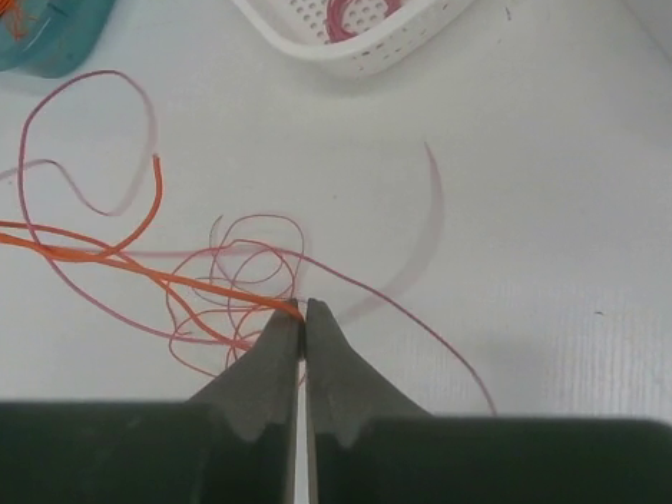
Input: Estimate the real-world distance between point column 529, row 138 and point column 659, row 80. Give it in cm. Round it.
Output: 9
Input: Estimate the real-world distance between point column 69, row 142 and point column 42, row 317. Give it in cm. Round it.
Output: 19
Input: Estimate the real-world distance between point column 60, row 338 and point column 341, row 176. Give it in cm. Round it.
Output: 32
Input: I'm trying to figure out if point column 556, row 368 or point column 341, row 176 is closer to the camera. Which?
Output: point column 556, row 368
Input: From the camera's point of view, is point column 42, row 317 more than 120 centimeters away?
Output: No
Input: From the camera's point of view, how much farther is point column 60, row 338 than point column 659, row 80? Give it in cm. Round it.
Output: 13
